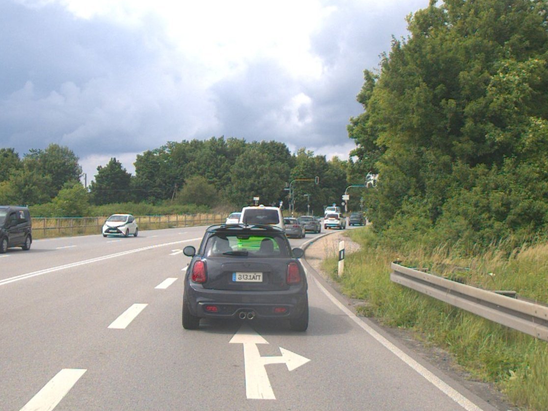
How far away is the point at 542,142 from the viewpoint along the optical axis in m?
27.1

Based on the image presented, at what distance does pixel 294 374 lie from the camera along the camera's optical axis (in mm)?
7935

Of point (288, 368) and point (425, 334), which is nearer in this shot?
point (288, 368)

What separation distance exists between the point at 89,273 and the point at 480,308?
1358 centimetres

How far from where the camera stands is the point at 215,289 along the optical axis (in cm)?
1013

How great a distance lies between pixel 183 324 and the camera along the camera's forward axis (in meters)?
11.4

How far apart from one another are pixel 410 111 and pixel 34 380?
22782 millimetres

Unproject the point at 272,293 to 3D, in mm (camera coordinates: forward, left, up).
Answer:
(10136, 28, -1072)

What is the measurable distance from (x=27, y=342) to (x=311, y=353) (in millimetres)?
3453

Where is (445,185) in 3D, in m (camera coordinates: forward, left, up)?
(27.41, -5.76, 0.64)

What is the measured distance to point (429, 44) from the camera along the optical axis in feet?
90.4

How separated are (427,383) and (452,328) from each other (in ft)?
8.94

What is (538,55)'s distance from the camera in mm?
31170

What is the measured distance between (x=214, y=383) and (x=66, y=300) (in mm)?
7361

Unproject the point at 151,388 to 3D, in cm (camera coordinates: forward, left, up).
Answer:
(708, 110, -157)

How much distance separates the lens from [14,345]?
358 inches

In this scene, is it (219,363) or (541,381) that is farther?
(219,363)

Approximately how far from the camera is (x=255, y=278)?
404 inches

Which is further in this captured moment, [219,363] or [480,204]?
[480,204]

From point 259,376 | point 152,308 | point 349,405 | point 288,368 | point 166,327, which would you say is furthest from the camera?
point 152,308

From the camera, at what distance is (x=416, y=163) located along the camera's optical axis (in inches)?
1131

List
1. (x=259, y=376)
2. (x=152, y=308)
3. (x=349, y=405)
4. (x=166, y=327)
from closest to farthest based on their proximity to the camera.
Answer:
(x=349, y=405) < (x=259, y=376) < (x=166, y=327) < (x=152, y=308)

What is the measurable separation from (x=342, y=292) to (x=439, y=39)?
13689 millimetres
